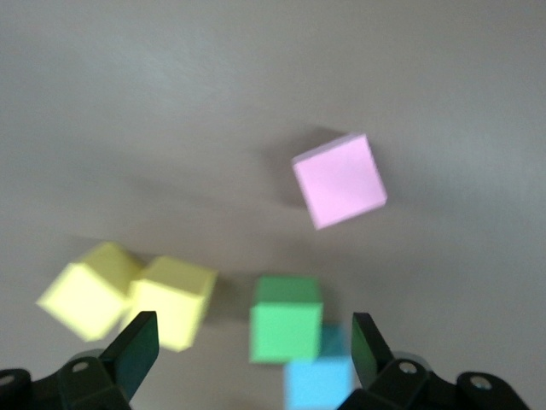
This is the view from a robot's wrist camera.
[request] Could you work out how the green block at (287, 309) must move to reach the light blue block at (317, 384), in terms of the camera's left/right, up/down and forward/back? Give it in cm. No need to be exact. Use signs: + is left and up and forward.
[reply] (-3, -8, +2)
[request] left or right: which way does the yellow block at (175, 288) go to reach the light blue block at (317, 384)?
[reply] right
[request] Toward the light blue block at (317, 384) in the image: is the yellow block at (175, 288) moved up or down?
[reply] down
